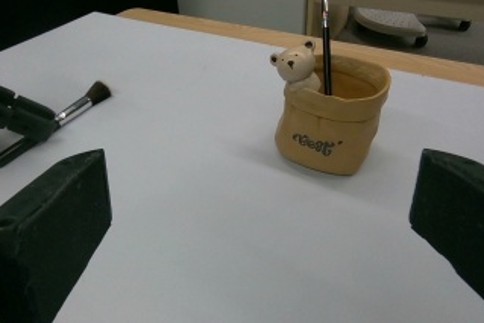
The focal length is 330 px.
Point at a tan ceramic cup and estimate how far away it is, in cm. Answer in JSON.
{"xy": [328, 126], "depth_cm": 24.3}
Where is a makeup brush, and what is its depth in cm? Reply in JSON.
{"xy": [97, 94], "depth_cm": 39.0}
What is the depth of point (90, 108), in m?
0.39
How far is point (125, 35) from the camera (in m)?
0.56
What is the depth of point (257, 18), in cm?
162.8
